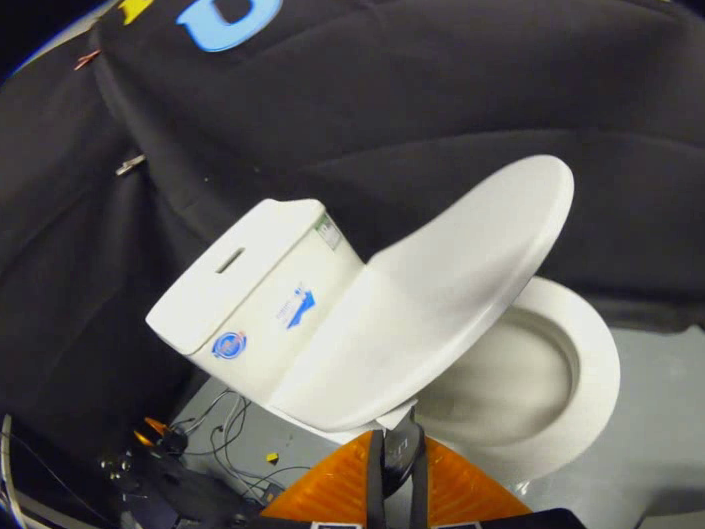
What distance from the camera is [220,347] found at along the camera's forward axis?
41.9 cm

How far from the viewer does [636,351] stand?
1.538ft

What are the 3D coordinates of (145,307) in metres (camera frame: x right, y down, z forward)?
(-0.754, 0.143, 1.007)

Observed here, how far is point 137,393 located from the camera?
3.173 ft

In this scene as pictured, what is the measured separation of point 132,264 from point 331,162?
79.4cm

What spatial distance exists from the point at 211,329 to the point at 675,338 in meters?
0.875

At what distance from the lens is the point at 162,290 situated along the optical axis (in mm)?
1059

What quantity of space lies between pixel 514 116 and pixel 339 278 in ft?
1.503

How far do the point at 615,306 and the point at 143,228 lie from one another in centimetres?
143.1

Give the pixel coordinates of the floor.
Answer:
(680,435)

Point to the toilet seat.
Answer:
(595, 364)

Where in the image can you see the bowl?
[510, 386]

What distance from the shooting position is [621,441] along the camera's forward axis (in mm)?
362

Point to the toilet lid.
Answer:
(439,285)

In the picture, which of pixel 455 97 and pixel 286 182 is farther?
pixel 286 182

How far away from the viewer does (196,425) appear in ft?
3.507

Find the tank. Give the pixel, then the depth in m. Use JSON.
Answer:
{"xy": [255, 300], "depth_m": 0.449}

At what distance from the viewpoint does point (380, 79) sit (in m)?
0.543

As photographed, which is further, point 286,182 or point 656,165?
point 286,182

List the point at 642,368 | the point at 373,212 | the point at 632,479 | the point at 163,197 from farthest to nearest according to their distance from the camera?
the point at 163,197 > the point at 373,212 > the point at 642,368 > the point at 632,479

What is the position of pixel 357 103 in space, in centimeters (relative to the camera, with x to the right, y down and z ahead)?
(-0.2, -38.1, 60.0)

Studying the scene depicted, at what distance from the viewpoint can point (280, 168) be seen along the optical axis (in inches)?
32.67
